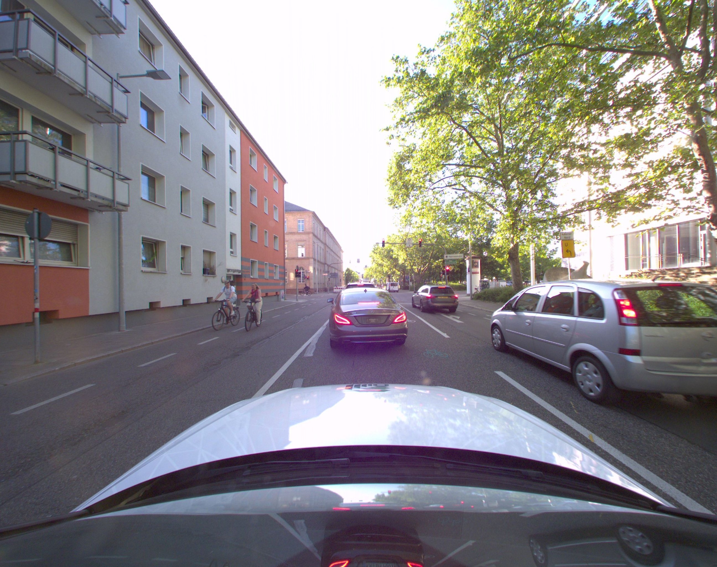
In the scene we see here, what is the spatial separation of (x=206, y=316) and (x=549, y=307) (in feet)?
46.6

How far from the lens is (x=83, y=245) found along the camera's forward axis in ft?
27.0

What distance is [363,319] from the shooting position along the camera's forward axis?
19.0 ft

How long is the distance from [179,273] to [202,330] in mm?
3918

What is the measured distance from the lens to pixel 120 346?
715 centimetres

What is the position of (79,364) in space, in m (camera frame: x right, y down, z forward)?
(-6.12, 1.75, 5.78)

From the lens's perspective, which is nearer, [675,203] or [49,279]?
[49,279]

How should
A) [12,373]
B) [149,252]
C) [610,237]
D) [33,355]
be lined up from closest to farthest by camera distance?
[12,373], [33,355], [149,252], [610,237]

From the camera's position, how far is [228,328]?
1027cm

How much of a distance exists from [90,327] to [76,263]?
6.52 ft

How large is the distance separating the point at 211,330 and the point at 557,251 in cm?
5555

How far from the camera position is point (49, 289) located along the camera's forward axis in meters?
7.17

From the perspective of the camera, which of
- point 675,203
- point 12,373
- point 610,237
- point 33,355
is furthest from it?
point 610,237

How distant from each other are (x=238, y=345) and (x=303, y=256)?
3872 centimetres

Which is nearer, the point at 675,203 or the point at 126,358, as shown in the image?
the point at 126,358

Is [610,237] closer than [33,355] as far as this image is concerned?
No

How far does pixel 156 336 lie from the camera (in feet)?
27.8

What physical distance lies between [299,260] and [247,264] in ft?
84.4

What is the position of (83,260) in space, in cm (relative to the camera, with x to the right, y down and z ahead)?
(-863, -64, 827)

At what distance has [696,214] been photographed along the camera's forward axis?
8.26 m

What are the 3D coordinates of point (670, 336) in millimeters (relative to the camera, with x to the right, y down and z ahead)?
(3329, 583, 2904)

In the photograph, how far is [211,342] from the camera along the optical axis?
7634 mm

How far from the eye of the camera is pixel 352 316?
18.9 ft
